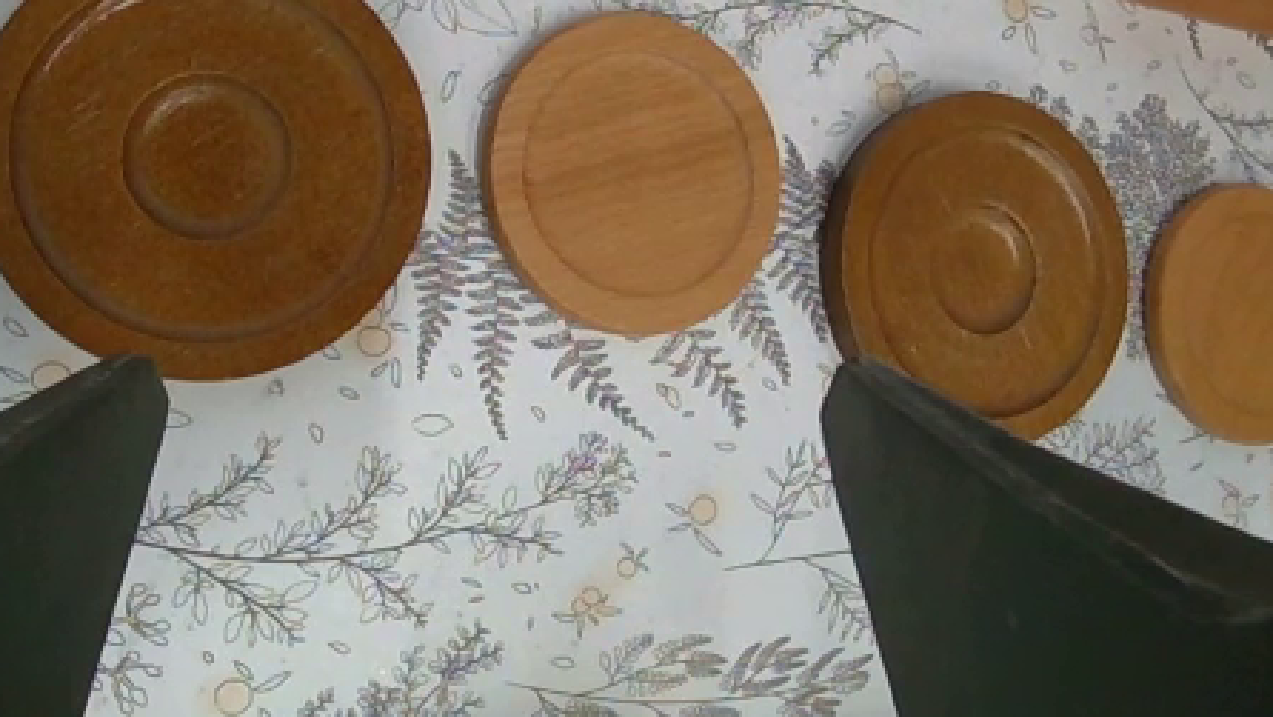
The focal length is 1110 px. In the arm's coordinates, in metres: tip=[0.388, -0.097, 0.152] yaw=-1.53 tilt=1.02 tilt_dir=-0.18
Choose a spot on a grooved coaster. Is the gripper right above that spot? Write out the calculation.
Grooved coaster: pixel (198, 144)
Spot straight below the gripper: (315, 371)
Offset right in the image: about -0.031 m
Offset up in the image: about 0.055 m
Image right, in the arm's axes = (cos(yaw), sin(yaw)) = (cos(-1.53), sin(-1.53)) = (0.041, -0.999)
Image up, in the arm's axes = (-sin(yaw), cos(yaw)) = (0.999, 0.041)
Move = offset right * image right + offset up * image up = -0.031 * (0.041, -0.999) + 0.055 * (0.999, 0.041) = (0.054, 0.033) m
Target = tip + move = (0.388, -0.097) + (0.054, 0.033) = (0.442, -0.064) m
Distance to move = sqrt(0.054^2 + 0.033^2) = 0.063 m
Lined up (within 0.02 m)? 0.063 >= 0.02, so no
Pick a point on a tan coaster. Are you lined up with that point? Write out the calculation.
Tan coaster: pixel (635, 149)
Spot straight below the gripper: (315, 371)
Offset right in the image: about 0.086 m
Offset up in the image: about 0.062 m
Image right, in the arm's axes = (cos(yaw), sin(yaw)) = (cos(-1.53), sin(-1.53)) = (0.041, -0.999)
Image up, in the arm's axes = (-sin(yaw), cos(yaw)) = (0.999, 0.041)
Move = offset right * image right + offset up * image up = 0.086 * (0.041, -0.999) + 0.062 * (0.999, 0.041) = (0.065, -0.083) m
Target = tip + move = (0.388, -0.097) + (0.065, -0.083) = (0.453, -0.180) m
Distance to move = sqrt(0.065^2 + (-0.083)^2) = 0.105 m
Lined up (within 0.02 m)? 0.105 >= 0.02, so no
